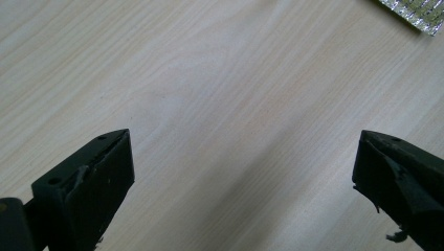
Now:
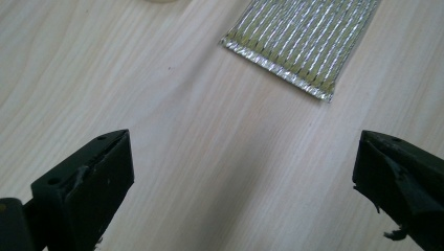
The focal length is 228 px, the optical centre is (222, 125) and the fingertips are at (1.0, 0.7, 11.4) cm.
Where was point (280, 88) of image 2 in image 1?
[374, 14]
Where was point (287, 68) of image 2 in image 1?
out of view
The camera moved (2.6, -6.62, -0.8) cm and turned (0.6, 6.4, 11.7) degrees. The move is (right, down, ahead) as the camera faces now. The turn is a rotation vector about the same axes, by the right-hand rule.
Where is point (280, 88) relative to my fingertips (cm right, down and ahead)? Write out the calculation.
Match in image 1: (374, 14)
Lens distortion: small
Without the rotation = (374, 14) rotated by (-0.6, -6.4, -11.7) degrees = (316, -1)
Shift in y = -1 - 88 = -89 px
Pixels from centre = -1 - 125 = -126 px
Depth = (focal length * move down - pixels from centre * move ahead) / shift = (228 * (-6.62) - (-126) * (-0.8)) / (-89) = (-1509.36 - 100.8) / (-89) = -1610.16 / (-89) = 18.1 cm
Right of the camera = (x - centre x) * depth / focal length = (280 - 222) * 18.1 / 228 = 4.6 cm
Down from the camera = (y - centre y) * depth / focal length = (88 - 125) * 18.1 / 228 = -2.9 cm
Offset = (right, down, depth) - fingertips = (4.6, -2.9, 18.1) - (1.0, 0.7, 11.4) = (3.6, -3.6, 6.7) cm
If I closed now, would that point be between the fingertips? no
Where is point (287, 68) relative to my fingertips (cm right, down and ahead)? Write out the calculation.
Match in image 1: out of view, so can't triangulate
Estimated depth: about 18.2 cm
Right of the camera = (x - centre x) * depth / focal length = (287 - 222) * 18.2 / 228 = 5.2 cm
Down from the camera = (y - centre y) * depth / focal length = (68 - 125) * 18.2 / 228 = -4.5 cm
Offset = (right, down, depth) - fingertips = (5.2, -4.5, 18.2) - (1.0, 0.7, 11.4) = (4.2, -5.2, 6.8) cm
If I closed now, would that point be between the fingertips? no
